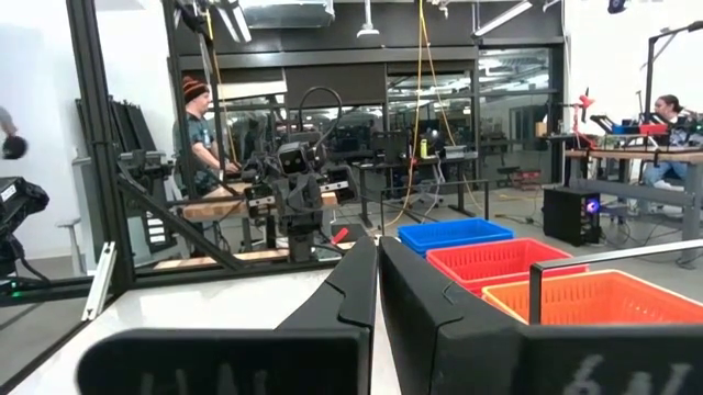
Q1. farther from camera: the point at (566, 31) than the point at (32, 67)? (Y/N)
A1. Y.

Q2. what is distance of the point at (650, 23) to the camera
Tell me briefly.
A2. Looks like 3.75 meters.

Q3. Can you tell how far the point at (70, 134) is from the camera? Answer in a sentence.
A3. It's 3.03 meters away.

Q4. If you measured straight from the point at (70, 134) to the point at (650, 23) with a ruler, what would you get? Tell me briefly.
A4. Looks like 5.75 meters.

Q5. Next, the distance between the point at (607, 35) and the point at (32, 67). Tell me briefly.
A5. ~5.79 meters

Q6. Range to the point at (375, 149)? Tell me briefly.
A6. Maybe 4.20 meters.

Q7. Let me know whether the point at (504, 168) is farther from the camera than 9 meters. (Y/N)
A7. N.

